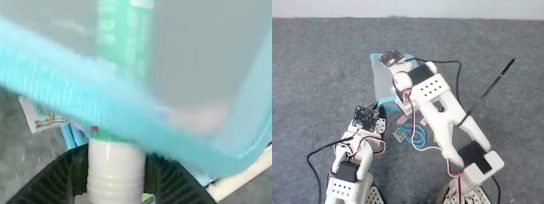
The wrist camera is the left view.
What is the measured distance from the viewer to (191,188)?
0.104m

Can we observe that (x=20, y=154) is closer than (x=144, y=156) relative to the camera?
No

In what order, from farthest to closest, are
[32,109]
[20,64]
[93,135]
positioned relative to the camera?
1. [32,109]
2. [93,135]
3. [20,64]

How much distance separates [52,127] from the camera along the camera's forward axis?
0.711 ft

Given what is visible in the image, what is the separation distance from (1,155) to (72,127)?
5.6 centimetres

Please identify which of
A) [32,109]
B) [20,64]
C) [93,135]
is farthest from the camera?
[32,109]

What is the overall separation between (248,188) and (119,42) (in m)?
0.162

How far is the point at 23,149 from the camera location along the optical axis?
22.2 centimetres

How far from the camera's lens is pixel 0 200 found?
0.772 ft

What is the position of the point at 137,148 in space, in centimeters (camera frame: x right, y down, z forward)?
(0.1, 1.8, 12.1)

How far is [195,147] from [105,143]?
3.5 centimetres

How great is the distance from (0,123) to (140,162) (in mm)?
133

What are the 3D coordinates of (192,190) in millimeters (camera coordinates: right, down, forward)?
(18, 29, 103)

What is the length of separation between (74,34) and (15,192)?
0.500 feet

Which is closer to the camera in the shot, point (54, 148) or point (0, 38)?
point (0, 38)

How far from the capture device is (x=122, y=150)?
117 mm

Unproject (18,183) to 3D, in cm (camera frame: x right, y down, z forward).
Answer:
(-8.4, 5.8, 23.1)

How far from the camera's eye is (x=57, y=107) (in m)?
0.107

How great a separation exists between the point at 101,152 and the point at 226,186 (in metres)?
0.137

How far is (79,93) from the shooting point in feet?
0.351

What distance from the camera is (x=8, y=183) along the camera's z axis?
9.08 inches

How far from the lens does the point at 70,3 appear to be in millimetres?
129

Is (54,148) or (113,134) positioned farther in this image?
(54,148)
